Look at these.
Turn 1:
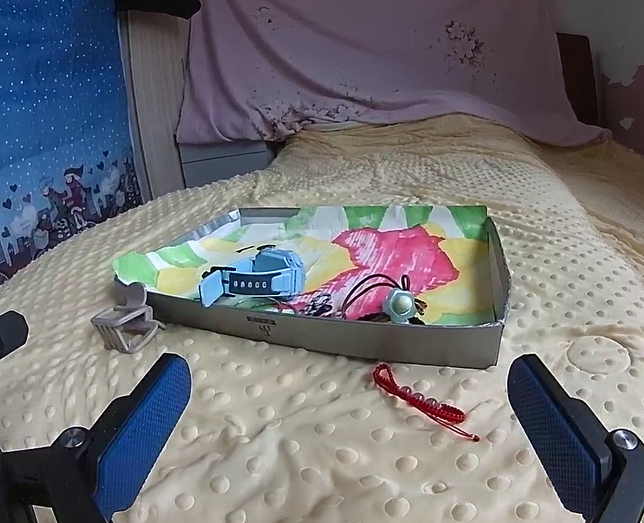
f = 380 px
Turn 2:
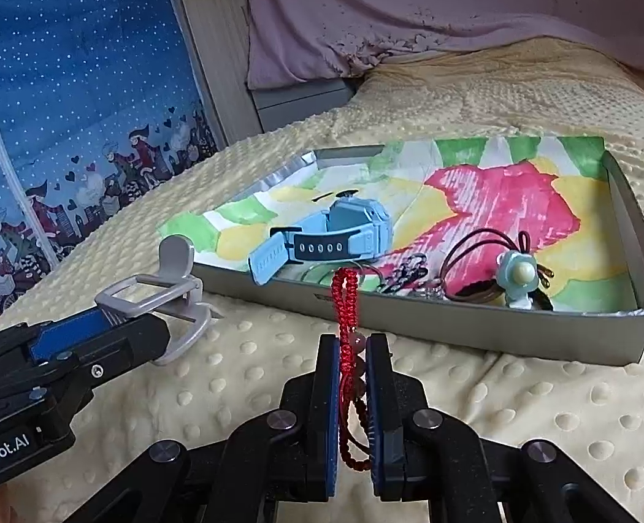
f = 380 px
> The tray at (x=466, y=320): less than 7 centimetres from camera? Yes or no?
no
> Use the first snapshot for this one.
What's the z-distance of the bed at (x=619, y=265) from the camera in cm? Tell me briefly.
31.4 centimetres, roughly.
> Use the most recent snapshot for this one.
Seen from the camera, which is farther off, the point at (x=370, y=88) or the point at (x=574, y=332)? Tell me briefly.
the point at (x=370, y=88)
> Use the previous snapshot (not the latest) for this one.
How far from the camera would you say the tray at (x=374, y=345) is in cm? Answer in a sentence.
I'd estimate 24.0 centimetres.
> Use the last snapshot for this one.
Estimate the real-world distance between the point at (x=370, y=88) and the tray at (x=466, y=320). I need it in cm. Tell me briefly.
roughly 110.0 centimetres
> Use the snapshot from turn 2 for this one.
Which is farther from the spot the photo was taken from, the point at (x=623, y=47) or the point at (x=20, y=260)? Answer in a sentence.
The point at (x=623, y=47) is further away.
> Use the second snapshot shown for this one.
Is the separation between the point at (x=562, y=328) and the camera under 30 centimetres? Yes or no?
yes
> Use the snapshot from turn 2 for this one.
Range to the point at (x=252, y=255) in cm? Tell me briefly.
Maybe 19.6 centimetres.
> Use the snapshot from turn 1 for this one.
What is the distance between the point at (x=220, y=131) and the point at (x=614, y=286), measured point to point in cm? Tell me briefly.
About 144.1 centimetres apart.
